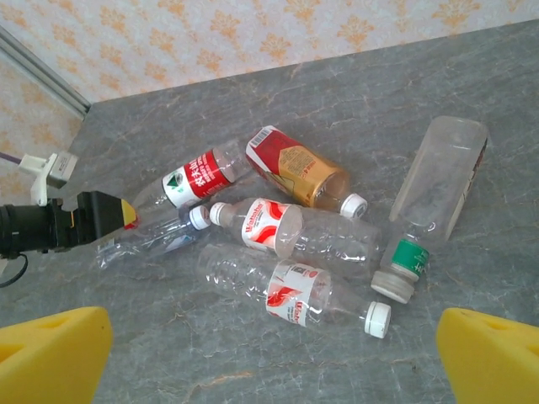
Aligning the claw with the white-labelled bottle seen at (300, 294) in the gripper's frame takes 2.7 cm right and 15.9 cm down.
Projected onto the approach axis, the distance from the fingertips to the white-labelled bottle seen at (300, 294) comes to 18.8 cm.
